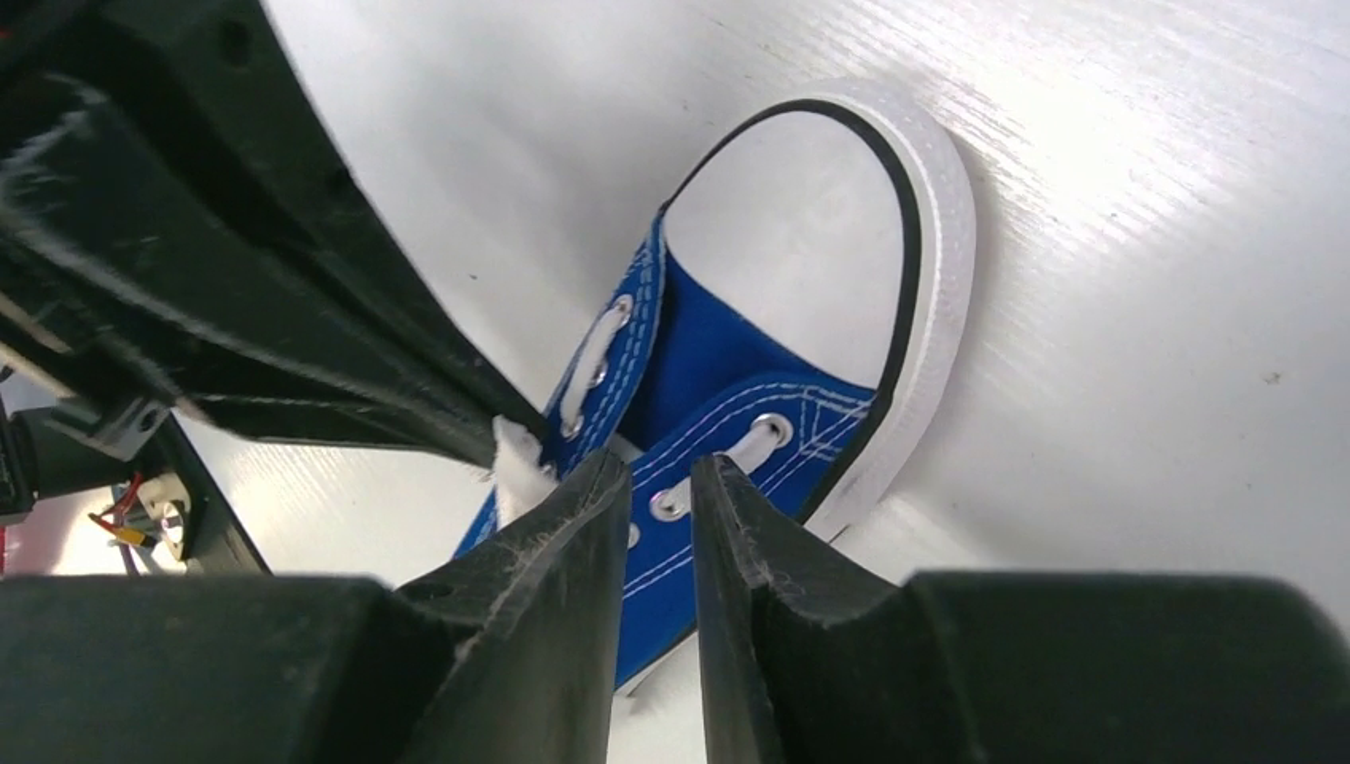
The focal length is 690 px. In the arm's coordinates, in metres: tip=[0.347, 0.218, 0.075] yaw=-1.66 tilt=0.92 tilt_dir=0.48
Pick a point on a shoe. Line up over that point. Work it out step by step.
Shoe: at (766, 354)
Spot straight below the gripper: (712, 444)
Gap right in the image ≈ 0.013 m
Gap up in the image ≈ 0.023 m
Image right, in the arm's axes = (cos(yaw), sin(yaw)) = (cos(-1.66), sin(-1.66)) = (-0.089, -0.996)
Image up, in the arm's axes = (-sin(yaw), cos(yaw)) = (0.996, -0.089)
Move = gap right · image right + gap up · image up = 0.013 · (-0.089, -0.996) + 0.023 · (0.996, -0.089) = (0.022, -0.015) m
New position = tip + move = (0.347, 0.218) + (0.022, -0.015) = (0.369, 0.203) m
Distance to move = √(0.022² + (-0.015)²) = 0.027 m
Already lined up (within 0.02 m)? 0.027 ≥ 0.02, so no
